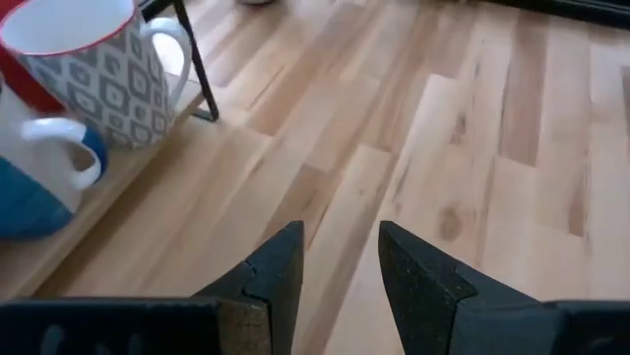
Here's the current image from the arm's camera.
left/right distance from the fingertips to the grey-patterned white mug at (44, 28)
(Unit: cm) Round it. Count left as positive.
Answer:
19
how far left or right do the fingers have to go to be in line with the blue mug at (42, 182)
(Unit: cm) Round it. Count left as positive.
Answer:
19
Is it an upward or downward move in the gripper's image to point at the grey-patterned white mug at (44, 28)?
Answer:
up
Tool tip moves 6 cm along its heading. Still short of the grey-patterned white mug at (44, 28) afterwards? Return a boolean.
Answer:
True
how far do I still have to push forward to be even with the blue mug at (42, 182)
(Unit: cm) Round it.
Answer:
9
